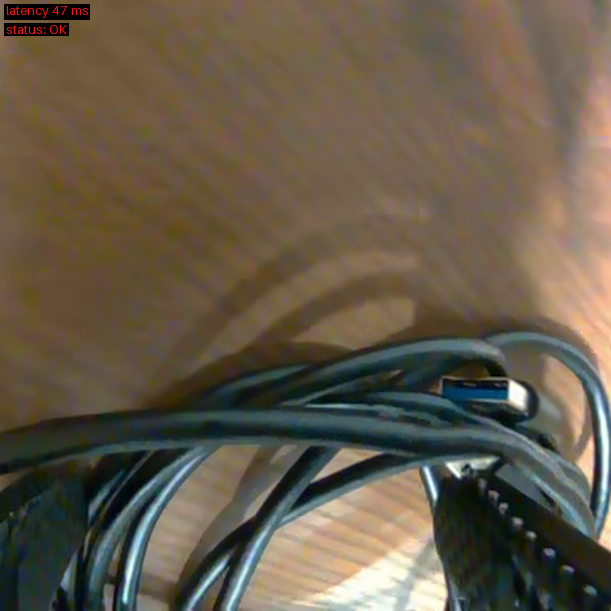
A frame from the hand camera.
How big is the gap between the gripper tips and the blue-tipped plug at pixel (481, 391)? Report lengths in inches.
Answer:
roughly 2.2 inches
